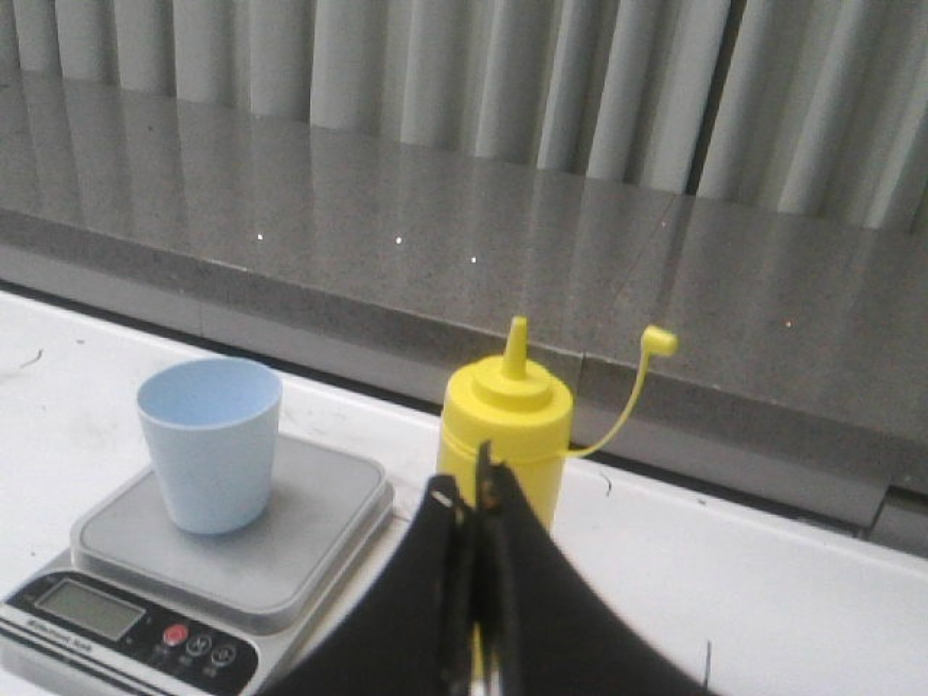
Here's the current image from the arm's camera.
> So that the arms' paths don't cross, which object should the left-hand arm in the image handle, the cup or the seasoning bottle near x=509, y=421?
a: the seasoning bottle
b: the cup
b
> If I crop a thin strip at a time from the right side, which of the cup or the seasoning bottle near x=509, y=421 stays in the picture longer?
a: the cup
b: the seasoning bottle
a
